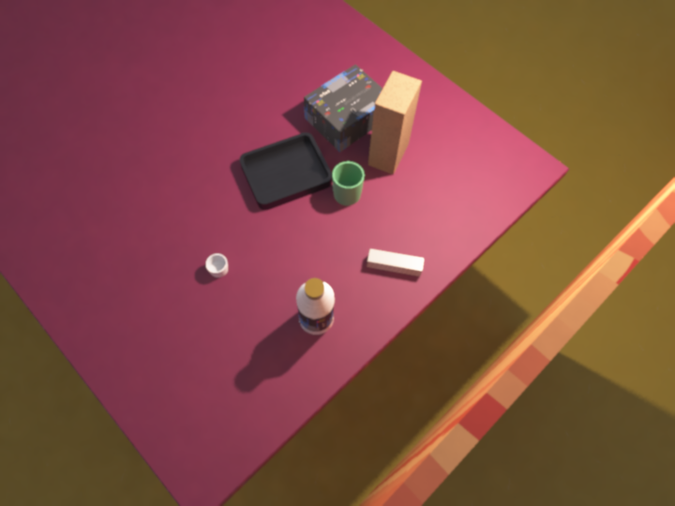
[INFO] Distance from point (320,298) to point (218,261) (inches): 9.6
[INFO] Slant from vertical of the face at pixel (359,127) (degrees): 0
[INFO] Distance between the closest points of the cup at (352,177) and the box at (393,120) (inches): 1.9
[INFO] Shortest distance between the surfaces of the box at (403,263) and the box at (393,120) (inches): 6.9
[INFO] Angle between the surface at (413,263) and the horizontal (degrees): 1
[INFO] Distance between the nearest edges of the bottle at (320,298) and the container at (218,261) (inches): 5.8
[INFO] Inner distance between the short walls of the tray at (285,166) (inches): 5.3
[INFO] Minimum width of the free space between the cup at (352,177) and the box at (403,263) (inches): 4.1
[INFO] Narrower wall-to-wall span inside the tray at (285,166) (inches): 4.2
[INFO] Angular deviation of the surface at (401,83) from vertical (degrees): 90
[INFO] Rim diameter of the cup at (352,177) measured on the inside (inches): 2.0
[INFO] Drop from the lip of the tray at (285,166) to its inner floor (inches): 0.7
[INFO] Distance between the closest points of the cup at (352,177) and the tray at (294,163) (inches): 0.4
